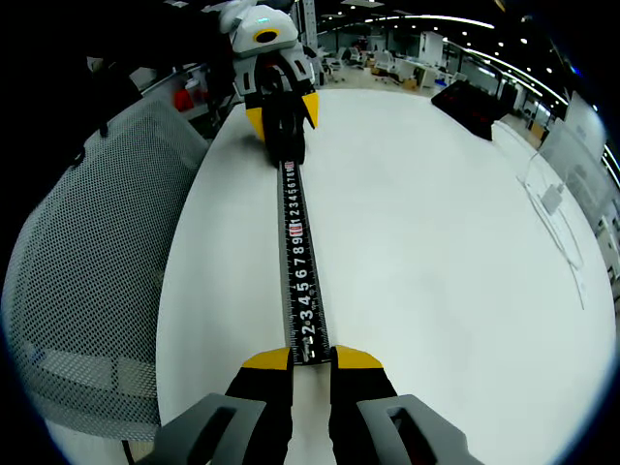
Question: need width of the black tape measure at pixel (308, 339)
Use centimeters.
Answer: About 2.6 centimeters.

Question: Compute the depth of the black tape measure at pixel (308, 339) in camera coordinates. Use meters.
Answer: Its depth is about 0.117 meters.

